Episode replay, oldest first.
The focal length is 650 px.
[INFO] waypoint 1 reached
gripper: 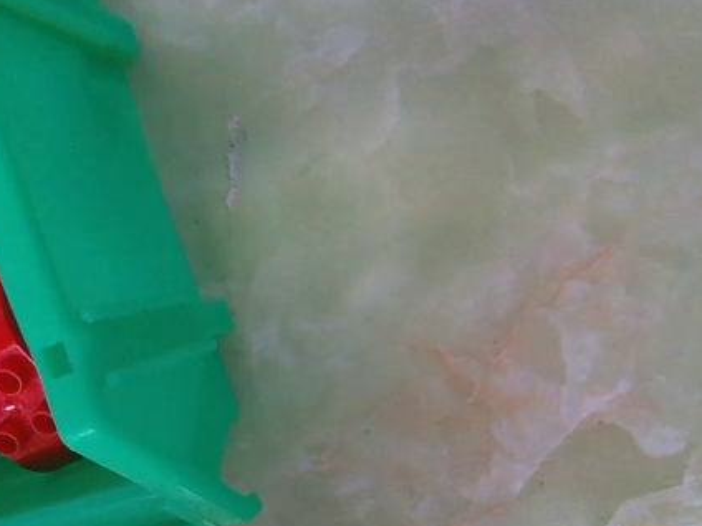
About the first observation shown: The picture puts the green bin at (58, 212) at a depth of 15 cm.
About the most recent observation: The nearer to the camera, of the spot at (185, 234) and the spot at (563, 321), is the spot at (563, 321).
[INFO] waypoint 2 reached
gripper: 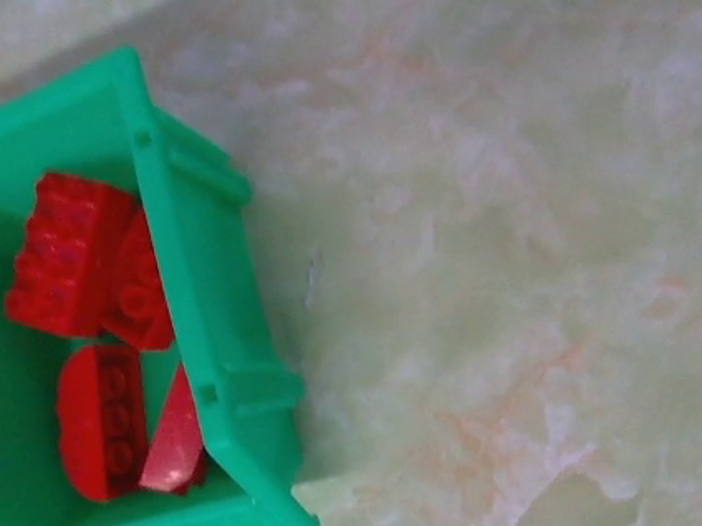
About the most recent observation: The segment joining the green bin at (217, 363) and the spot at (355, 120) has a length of 13 cm.
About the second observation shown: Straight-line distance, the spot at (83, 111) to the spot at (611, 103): 20 cm.
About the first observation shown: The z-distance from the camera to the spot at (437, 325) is 19 cm.
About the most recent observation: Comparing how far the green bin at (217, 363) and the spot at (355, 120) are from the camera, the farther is the spot at (355, 120).
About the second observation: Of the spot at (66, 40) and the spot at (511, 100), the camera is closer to the spot at (511, 100).
